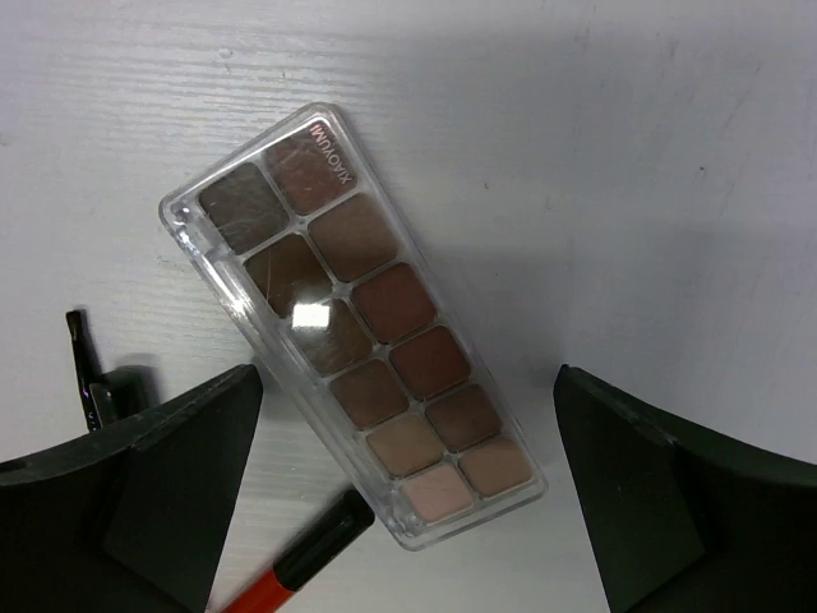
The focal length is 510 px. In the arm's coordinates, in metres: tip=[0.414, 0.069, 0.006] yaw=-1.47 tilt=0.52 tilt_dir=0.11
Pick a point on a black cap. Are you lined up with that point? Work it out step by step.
Black cap: at (300, 562)
Spot straight below the gripper: (404, 374)
Error right in the picture: about -0.035 m
Error up in the picture: about -0.064 m
Picture right, in the arm's axes = (cos(yaw), sin(yaw)) = (cos(-1.47), sin(-1.47)) = (0.101, -0.995)
Picture up, in the arm's axes = (-sin(yaw), cos(yaw)) = (0.995, 0.101)
Move = error right * picture right + error up * picture up = -0.035 * (0.101, -0.995) + (-0.064) * (0.995, 0.101) = (-0.067, 0.028) m
Target = tip + move = (0.414, 0.069) + (-0.067, 0.028) = (0.347, 0.097) m
Length of the move = sqrt((-0.067)^2 + 0.028^2) = 0.073 m
Lined up (within 0.02 m)? 0.073 >= 0.02, so no
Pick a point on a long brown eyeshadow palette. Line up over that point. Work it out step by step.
Long brown eyeshadow palette: at (350, 326)
Spot straight below the gripper: (404, 374)
Error right in the picture: about -0.015 m
Error up in the picture: about 0.017 m
Picture right, in the arm's axes = (cos(yaw), sin(yaw)) = (cos(-1.47), sin(-1.47)) = (0.101, -0.995)
Picture up, in the arm's axes = (-sin(yaw), cos(yaw)) = (0.995, 0.101)
Move = error right * picture right + error up * picture up = -0.015 * (0.101, -0.995) + 0.017 * (0.995, 0.101) = (0.015, 0.017) m
Target = tip + move = (0.414, 0.069) + (0.015, 0.017) = (0.429, 0.086) m
Length of the move = sqrt(0.015^2 + 0.017^2) = 0.023 m
Lined up before moving (within 0.02 m)? 0.023 >= 0.02, so no
